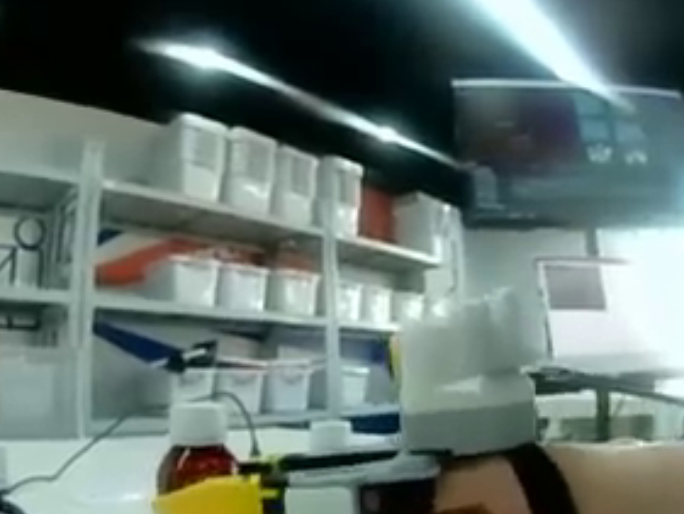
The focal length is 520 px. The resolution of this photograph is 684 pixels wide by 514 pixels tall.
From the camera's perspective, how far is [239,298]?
2.684 m

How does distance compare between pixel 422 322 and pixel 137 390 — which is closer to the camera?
pixel 422 322

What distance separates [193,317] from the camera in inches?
105.23

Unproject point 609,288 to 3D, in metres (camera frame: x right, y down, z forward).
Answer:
(0.622, 0.048, 1.091)

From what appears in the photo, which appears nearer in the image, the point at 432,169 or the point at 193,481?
the point at 193,481

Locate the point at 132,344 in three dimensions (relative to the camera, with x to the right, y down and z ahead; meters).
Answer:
(-1.134, 0.450, 2.620)

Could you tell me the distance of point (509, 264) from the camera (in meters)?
4.781

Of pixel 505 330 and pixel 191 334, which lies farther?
pixel 191 334

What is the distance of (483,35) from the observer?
10.957ft

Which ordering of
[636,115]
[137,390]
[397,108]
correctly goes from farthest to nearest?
[397,108], [137,390], [636,115]

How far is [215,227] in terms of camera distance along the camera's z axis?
3015 mm

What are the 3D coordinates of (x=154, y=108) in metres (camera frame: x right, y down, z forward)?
(-1.203, -1.025, 3.193)

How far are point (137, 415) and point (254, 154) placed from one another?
1638 millimetres

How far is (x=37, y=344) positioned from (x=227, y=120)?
6.619 ft

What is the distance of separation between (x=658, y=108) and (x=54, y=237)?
2653 mm

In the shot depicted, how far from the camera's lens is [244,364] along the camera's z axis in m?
2.592

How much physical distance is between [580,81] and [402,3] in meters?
2.248

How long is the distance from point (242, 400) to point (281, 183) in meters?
1.368

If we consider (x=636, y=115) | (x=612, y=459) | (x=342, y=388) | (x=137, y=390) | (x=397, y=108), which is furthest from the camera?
(x=397, y=108)

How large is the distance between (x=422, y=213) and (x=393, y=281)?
2.192 ft

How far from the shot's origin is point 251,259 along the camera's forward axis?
3314 millimetres

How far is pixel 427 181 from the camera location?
191.21 inches

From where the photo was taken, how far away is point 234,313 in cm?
261.2
